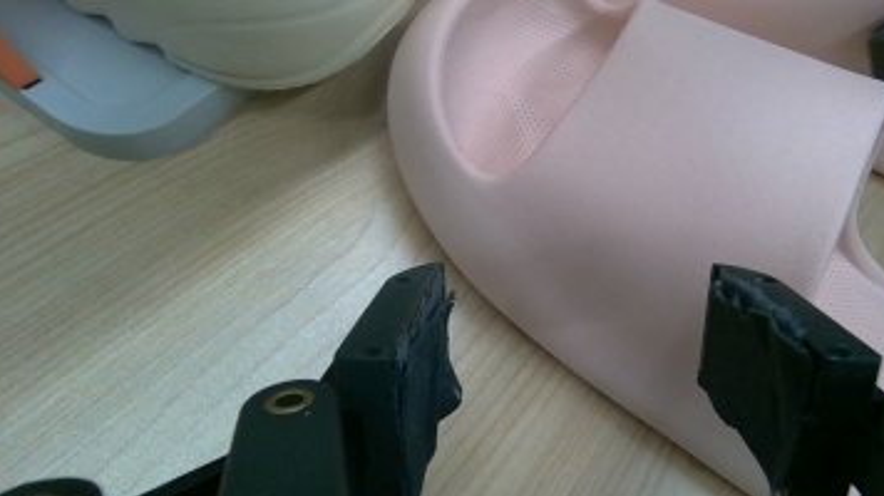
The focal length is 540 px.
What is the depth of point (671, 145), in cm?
13.2
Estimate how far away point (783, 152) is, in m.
0.123
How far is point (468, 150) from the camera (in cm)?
16.4
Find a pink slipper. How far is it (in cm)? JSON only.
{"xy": [634, 147], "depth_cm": 13.5}
